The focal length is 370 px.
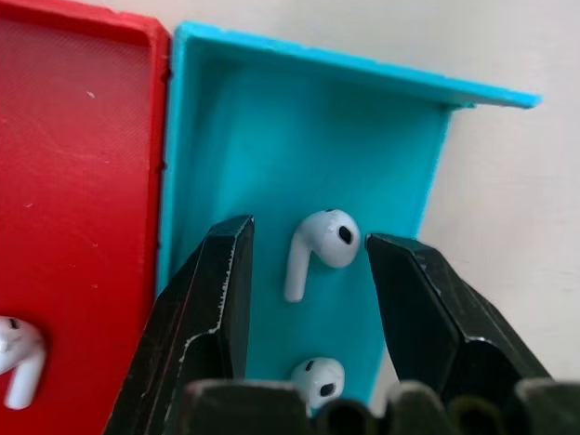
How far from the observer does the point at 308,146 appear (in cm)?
10.2

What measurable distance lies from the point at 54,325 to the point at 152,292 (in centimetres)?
3.7

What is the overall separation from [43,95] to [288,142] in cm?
6.1

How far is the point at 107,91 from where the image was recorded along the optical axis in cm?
8.6

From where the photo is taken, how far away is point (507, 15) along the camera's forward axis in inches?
4.09

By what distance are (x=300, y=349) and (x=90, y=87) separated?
0.094 meters

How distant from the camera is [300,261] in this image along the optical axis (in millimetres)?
106

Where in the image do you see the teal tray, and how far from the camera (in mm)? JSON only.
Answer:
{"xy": [236, 144], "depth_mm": 99}

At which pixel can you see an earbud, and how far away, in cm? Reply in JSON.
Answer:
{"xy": [320, 245], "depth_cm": 10.0}

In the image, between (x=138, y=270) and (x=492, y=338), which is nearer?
(x=492, y=338)

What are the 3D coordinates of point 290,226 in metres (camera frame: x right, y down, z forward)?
(0.000, 0.003, 0.108)

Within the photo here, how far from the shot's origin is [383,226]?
0.111 metres

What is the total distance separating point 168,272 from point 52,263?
39mm

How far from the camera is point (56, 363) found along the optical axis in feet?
0.351

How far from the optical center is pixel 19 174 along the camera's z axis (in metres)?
0.091

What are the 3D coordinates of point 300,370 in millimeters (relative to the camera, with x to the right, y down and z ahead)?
(3, 48, 115)

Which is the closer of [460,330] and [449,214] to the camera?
[460,330]

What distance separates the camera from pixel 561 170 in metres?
0.120

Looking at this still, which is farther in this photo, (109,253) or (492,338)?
(109,253)
